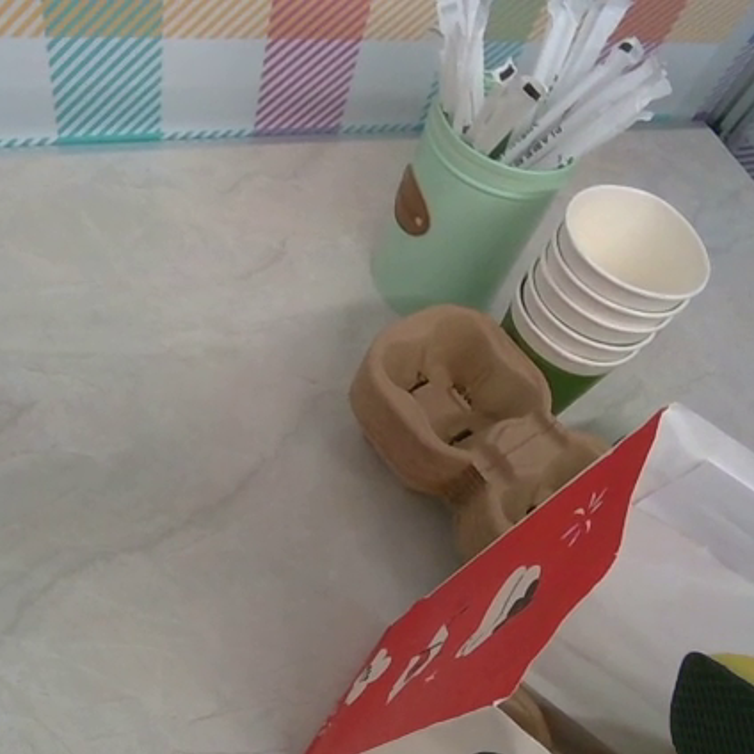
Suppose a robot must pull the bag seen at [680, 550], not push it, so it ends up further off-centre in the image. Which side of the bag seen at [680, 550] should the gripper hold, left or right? right
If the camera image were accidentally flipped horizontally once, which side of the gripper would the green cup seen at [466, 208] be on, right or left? left
